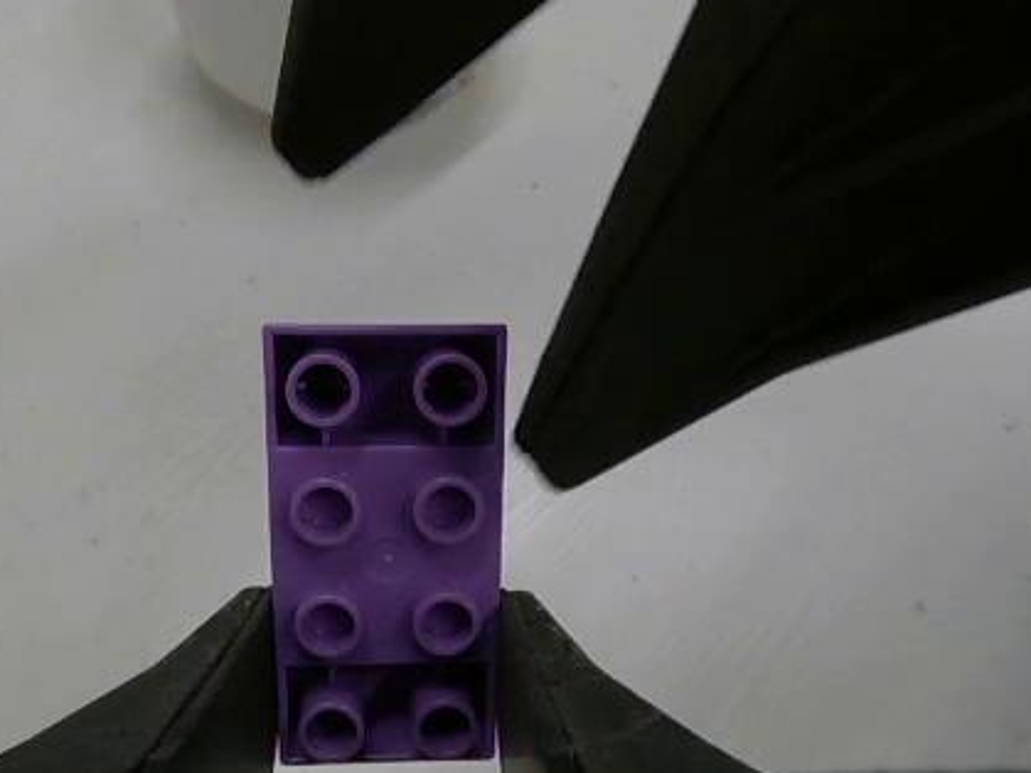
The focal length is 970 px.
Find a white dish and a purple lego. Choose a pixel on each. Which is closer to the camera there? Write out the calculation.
White dish: pixel (207, 38), depth ≈ 38.9 cm
Purple lego: pixel (385, 478), depth ≈ 13.3 cm
Comparison: 13.3 < 38.9
Closer: purple lego
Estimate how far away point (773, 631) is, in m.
0.334
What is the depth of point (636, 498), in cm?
35.6
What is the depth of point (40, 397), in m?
0.373
